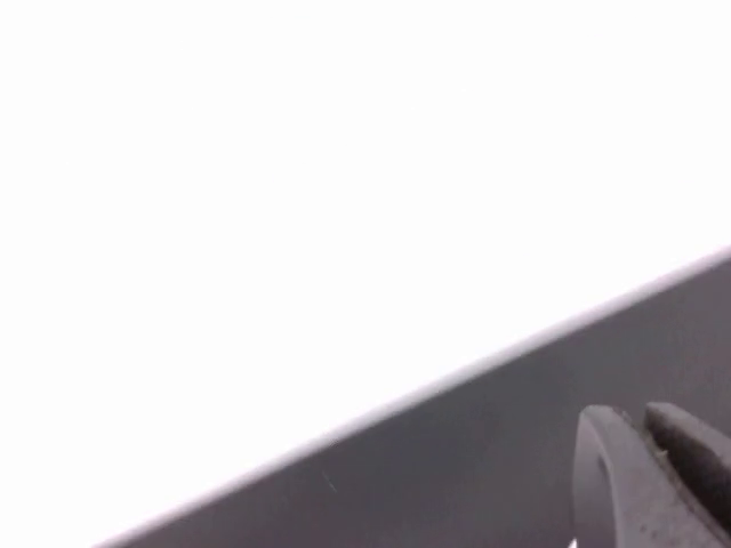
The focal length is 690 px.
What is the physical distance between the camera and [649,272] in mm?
537

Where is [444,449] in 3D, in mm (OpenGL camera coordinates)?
(55, -121, -501)

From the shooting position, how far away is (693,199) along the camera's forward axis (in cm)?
48.7

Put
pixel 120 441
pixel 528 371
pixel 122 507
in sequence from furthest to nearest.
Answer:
pixel 528 371 → pixel 122 507 → pixel 120 441

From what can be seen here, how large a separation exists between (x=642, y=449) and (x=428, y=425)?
42.6 centimetres

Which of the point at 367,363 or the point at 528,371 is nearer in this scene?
the point at 367,363

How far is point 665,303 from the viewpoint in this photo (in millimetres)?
552

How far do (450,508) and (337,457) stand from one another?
89 millimetres

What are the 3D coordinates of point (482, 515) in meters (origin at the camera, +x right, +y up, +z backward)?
(0.077, -0.158, -0.471)

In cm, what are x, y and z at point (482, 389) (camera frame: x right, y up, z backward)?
(8.7, -8.2, -52.5)

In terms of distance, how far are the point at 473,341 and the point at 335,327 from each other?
12.6 centimetres

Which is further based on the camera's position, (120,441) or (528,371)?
(528,371)

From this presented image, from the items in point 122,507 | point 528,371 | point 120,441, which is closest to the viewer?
point 120,441

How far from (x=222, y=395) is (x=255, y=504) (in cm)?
12.0

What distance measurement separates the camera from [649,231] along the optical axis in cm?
49.2

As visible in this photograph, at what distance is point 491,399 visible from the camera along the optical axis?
0.519m

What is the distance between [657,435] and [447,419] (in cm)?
41.7

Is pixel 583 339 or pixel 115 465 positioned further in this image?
pixel 583 339

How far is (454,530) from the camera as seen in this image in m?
0.467

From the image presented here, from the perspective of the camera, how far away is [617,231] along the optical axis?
47.4 cm

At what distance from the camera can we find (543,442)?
49.5 centimetres

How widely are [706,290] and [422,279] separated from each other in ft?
0.883

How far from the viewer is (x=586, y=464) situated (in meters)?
0.111
